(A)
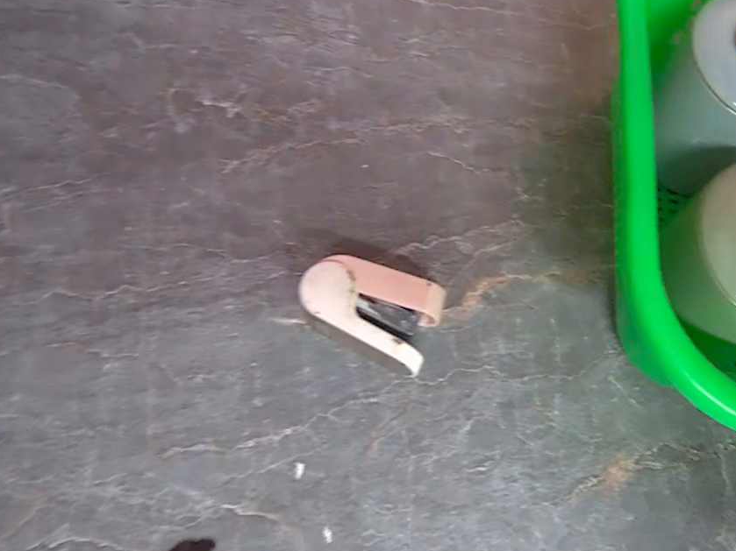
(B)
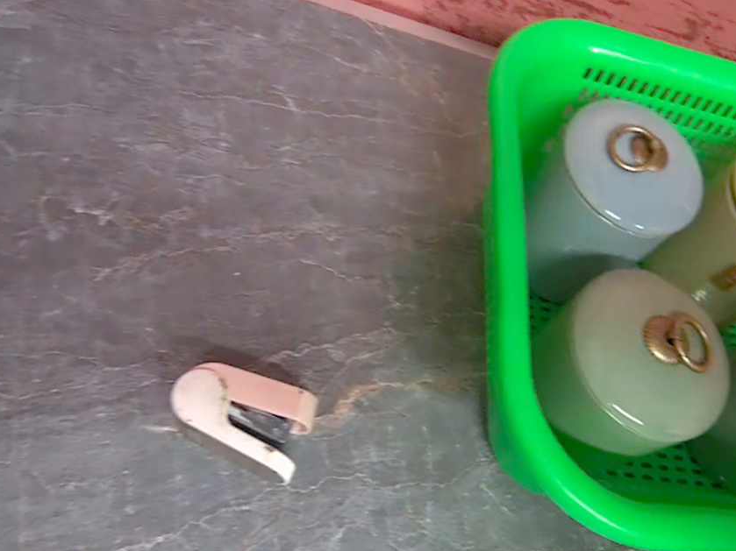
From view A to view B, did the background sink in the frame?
yes

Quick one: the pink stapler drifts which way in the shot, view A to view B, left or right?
left

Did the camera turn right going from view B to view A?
no

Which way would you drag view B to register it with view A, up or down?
up

